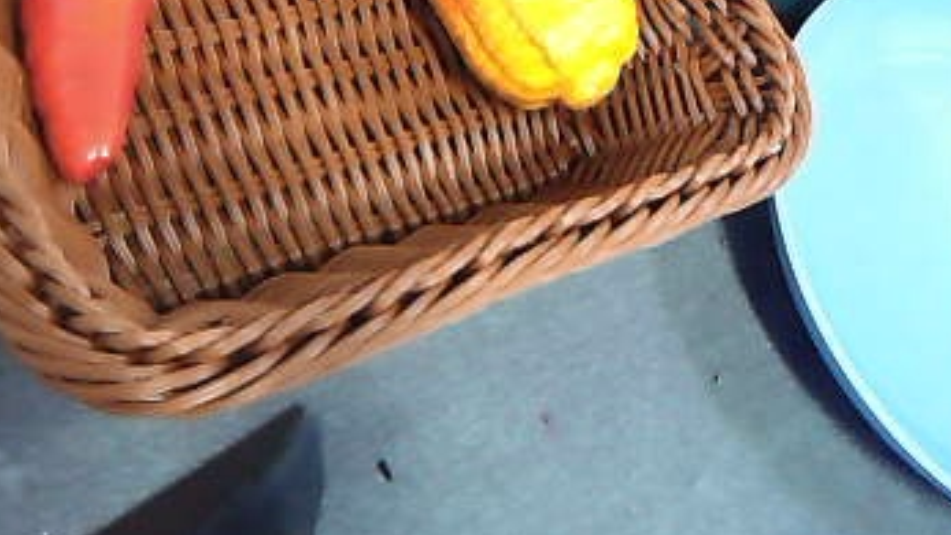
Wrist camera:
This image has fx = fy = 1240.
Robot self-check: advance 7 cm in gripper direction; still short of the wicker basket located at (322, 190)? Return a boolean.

True

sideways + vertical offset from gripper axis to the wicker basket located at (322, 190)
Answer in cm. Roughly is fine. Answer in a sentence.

Aligning the claw with the wicker basket located at (322, 190) in the tool frame takes 8 cm to the left and 5 cm down.

